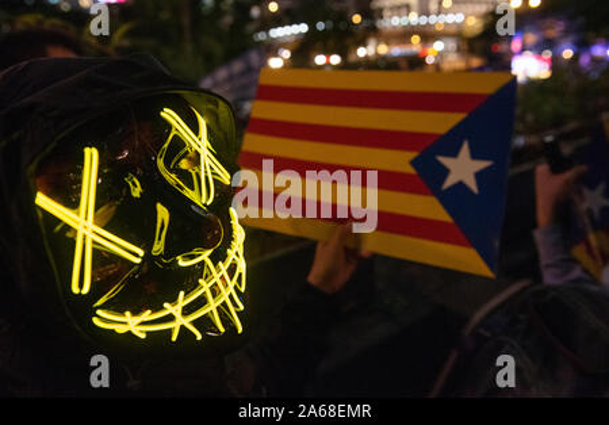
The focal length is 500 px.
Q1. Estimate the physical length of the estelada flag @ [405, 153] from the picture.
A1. 28.7 cm

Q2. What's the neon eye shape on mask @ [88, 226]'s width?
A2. 8.6 cm

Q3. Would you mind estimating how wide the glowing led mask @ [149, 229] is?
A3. 17.8 cm

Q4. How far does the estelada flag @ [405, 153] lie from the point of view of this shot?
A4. 55.1 cm

